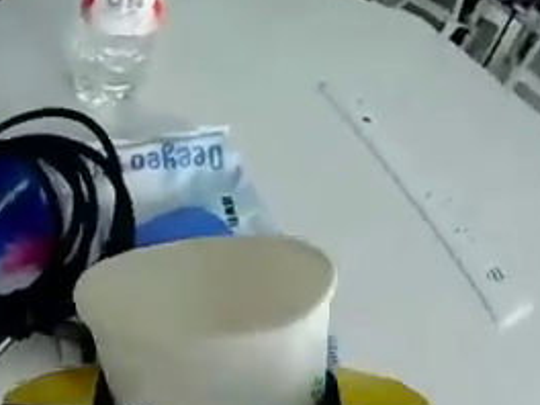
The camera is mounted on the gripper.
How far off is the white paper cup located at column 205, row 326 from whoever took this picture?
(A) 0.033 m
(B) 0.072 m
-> (B) 0.072 m
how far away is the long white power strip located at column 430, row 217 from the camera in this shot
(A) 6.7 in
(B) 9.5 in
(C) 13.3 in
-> (C) 13.3 in
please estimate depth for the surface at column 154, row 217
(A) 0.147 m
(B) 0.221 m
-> (B) 0.221 m
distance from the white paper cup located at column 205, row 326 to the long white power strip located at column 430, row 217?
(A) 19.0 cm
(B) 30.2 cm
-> (B) 30.2 cm
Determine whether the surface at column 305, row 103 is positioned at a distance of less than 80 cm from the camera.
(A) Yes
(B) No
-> (A) Yes
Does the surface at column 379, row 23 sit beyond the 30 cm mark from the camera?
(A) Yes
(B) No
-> (A) Yes
